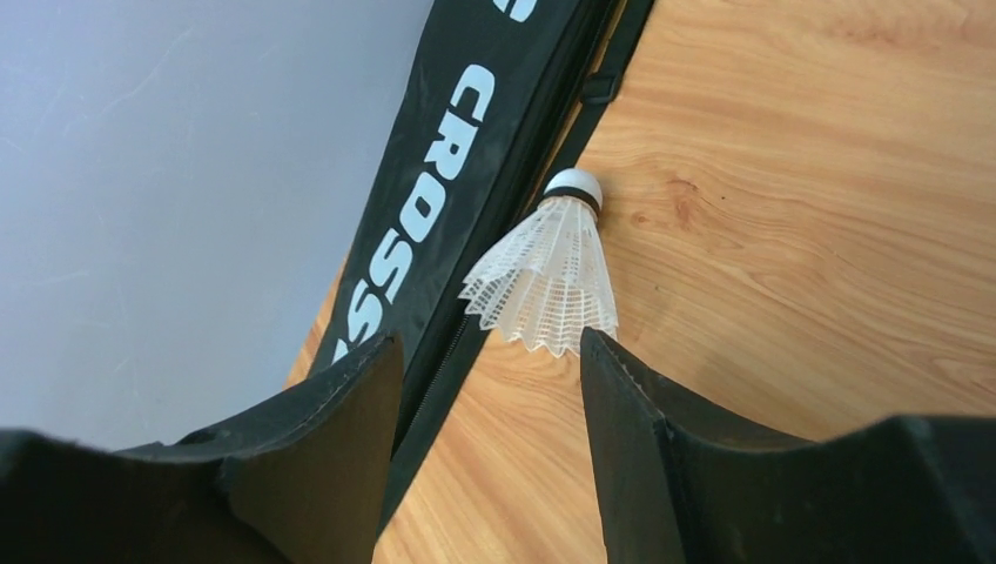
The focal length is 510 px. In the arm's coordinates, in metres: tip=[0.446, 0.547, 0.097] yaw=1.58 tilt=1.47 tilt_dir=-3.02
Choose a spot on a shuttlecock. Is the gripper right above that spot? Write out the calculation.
Shuttlecock: at (510, 279)
Going straight down, the gripper lands at: (620, 396)
Error right in the picture ≈ -0.012 m
Error up in the picture ≈ 0.038 m
Picture right, in the arm's axes = (cos(yaw), sin(yaw)) = (cos(1.58), sin(1.58)) = (-0.009, 1.000)
Picture up, in the arm's axes = (-sin(yaw), cos(yaw)) = (-1.000, -0.009)
Move = error right * picture right + error up * picture up = -0.012 * (-0.009, 1.000) + 0.038 * (-1.000, -0.009) = (-0.038, -0.012) m
Target = tip + move = (0.446, 0.547) + (-0.038, -0.012) = (0.408, 0.535) m
Length of the move = sqrt((-0.038)^2 + (-0.012)^2) = 0.040 m
Lined up (within 0.02 m)? 0.040 >= 0.02, so no
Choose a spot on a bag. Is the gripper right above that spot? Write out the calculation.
Bag: at (506, 96)
Going straight down, the gripper lands at: (620, 396)
Error right in the picture ≈ -0.040 m
Error up in the picture ≈ 0.192 m
Picture right, in the arm's axes = (cos(yaw), sin(yaw)) = (cos(1.58), sin(1.58)) = (-0.009, 1.000)
Picture up, in the arm's axes = (-sin(yaw), cos(yaw)) = (-1.000, -0.009)
Move = error right * picture right + error up * picture up = -0.040 * (-0.009, 1.000) + 0.192 * (-1.000, -0.009) = (-0.192, -0.042) m
Target = tip + move = (0.446, 0.547) + (-0.192, -0.042) = (0.254, 0.505) m
Length of the move = sqrt((-0.192)^2 + (-0.042)^2) = 0.197 m
Lined up (within 0.02 m)? 0.197 >= 0.02, so no
